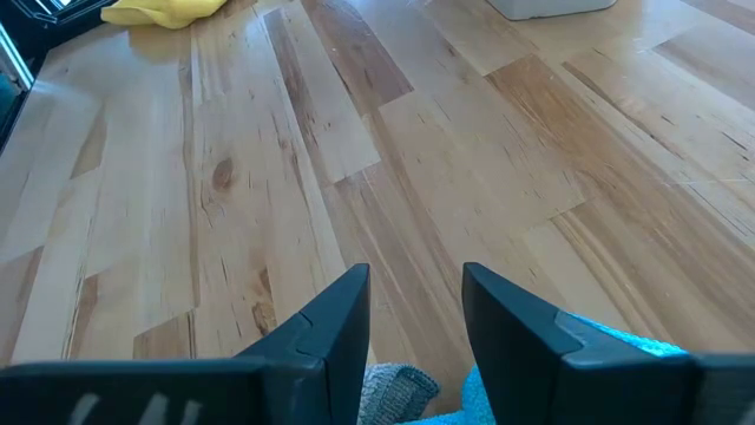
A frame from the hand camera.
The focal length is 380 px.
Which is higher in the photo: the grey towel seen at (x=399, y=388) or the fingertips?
the fingertips

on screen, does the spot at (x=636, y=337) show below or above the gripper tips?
below

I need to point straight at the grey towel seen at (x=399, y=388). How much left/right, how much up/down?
left: 5 mm; down: 60 mm

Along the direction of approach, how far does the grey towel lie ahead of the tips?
19 mm

